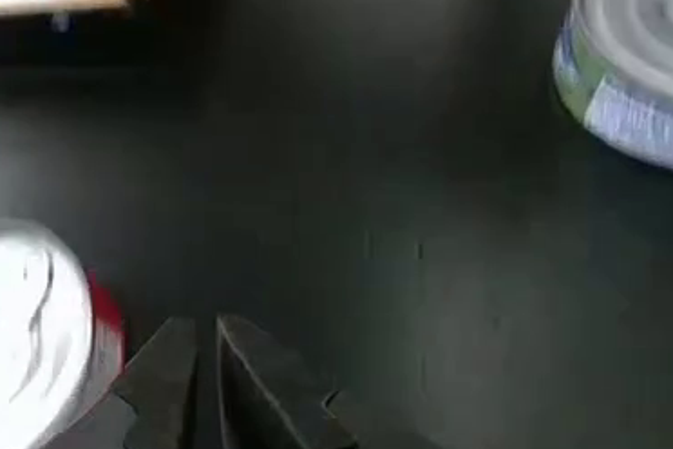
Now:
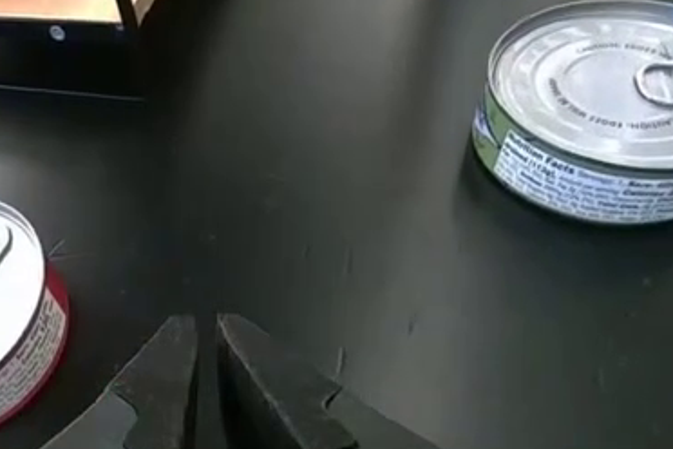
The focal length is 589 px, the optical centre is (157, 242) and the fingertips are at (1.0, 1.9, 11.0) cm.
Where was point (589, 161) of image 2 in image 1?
out of view
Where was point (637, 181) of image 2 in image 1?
out of view
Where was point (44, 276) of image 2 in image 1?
[91, 305]
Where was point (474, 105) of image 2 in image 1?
[556, 36]
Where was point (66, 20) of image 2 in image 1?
[69, 6]
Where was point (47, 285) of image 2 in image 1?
[97, 314]
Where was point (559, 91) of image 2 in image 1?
[670, 15]
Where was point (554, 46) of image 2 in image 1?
out of view
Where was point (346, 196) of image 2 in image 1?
[406, 168]
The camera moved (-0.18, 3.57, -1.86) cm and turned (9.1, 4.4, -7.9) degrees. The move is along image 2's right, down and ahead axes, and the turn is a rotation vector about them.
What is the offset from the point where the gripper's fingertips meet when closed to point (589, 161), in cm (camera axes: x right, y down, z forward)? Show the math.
Same point in image 1: out of view, so can't triangulate
Depth ≈ 18.4 cm
Right of the camera ≈ 13.7 cm
Down from the camera ≈ -2.6 cm
Offset = (right, down, depth) - fingertips = (13.7, -2.6, 18.4) - (1.0, 1.9, 11.0) = (12.7, -4.5, 7.4) cm
Between the fingers? no
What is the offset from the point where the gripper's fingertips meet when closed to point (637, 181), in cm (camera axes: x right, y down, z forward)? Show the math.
Same point in image 1: out of view, so can't triangulate
Depth ≈ 18.2 cm
Right of the camera ≈ 15.1 cm
Down from the camera ≈ -1.9 cm
Offset = (right, down, depth) - fingertips = (15.1, -1.9, 18.2) - (1.0, 1.9, 11.0) = (14.1, -3.8, 7.2) cm
Between the fingers? no
